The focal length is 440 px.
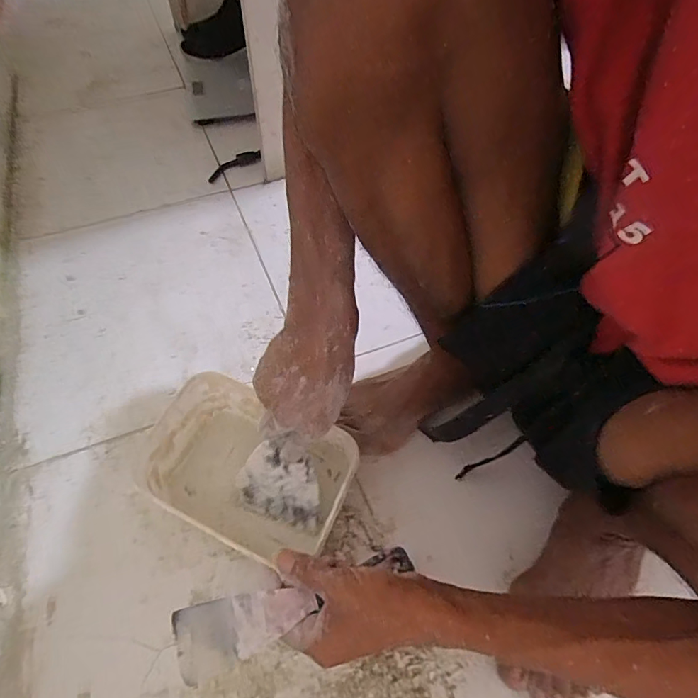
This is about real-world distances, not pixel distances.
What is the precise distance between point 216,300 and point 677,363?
537 mm

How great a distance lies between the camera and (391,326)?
624mm

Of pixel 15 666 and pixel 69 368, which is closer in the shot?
pixel 15 666

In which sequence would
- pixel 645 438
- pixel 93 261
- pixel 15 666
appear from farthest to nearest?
pixel 93 261 > pixel 15 666 > pixel 645 438

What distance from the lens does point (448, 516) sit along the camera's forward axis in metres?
0.48

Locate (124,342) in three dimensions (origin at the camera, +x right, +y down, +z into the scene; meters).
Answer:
(-0.310, -0.009, 0.592)

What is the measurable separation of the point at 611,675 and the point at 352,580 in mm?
166

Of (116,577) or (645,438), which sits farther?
(116,577)

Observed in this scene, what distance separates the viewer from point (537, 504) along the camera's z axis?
1.541 ft

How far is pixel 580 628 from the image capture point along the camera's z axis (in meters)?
0.29

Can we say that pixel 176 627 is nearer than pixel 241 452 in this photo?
Yes

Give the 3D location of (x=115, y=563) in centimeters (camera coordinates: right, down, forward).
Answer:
(-23.7, 21.7, 44.3)

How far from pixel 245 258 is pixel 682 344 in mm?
568

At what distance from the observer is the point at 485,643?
302 mm

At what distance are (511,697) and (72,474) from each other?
489 millimetres

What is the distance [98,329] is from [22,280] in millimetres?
181

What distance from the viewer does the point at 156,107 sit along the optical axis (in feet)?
3.50

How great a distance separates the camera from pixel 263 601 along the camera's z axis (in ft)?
1.15

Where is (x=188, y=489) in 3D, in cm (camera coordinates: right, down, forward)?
(-17.7, 15.3, 48.2)

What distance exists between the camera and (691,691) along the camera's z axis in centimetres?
26.8

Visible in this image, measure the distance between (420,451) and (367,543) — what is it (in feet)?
0.37

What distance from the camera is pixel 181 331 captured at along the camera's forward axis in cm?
60.7

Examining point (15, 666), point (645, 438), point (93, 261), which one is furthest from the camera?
point (93, 261)
